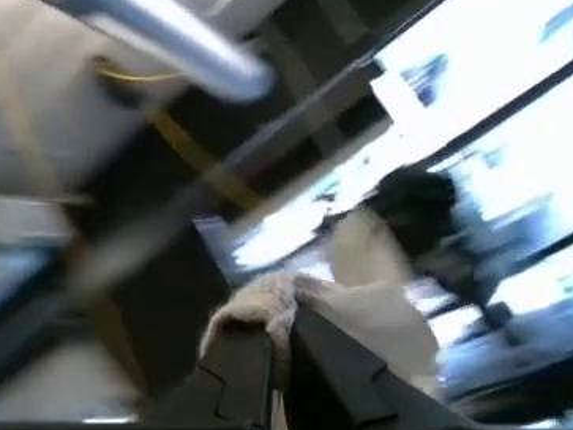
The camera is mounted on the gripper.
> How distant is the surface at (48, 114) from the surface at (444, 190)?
roughly 275.0 cm
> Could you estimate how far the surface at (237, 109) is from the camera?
roughly 322.7 cm
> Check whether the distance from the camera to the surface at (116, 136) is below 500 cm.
yes
